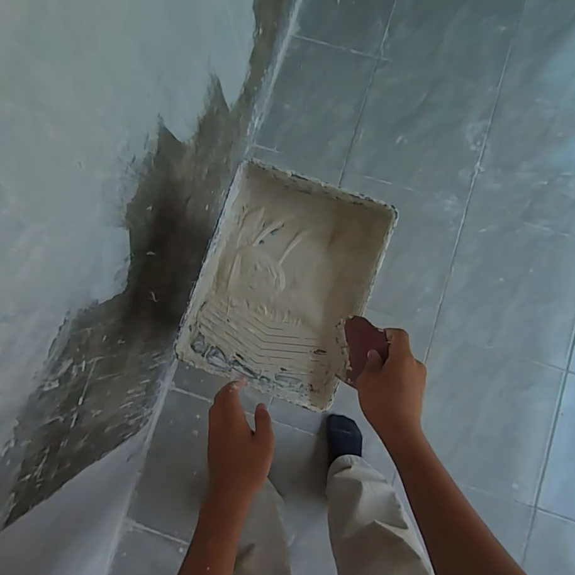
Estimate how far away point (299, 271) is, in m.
0.57
